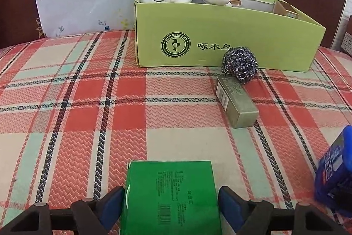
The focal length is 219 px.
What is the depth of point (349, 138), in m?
0.137
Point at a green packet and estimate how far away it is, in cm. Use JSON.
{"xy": [172, 203], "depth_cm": 13.2}
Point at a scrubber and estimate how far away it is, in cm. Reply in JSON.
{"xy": [240, 64], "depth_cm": 21.6}
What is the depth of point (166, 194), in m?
0.136
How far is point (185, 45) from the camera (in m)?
0.251
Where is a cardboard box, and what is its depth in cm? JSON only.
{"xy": [233, 38], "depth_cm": 24.9}
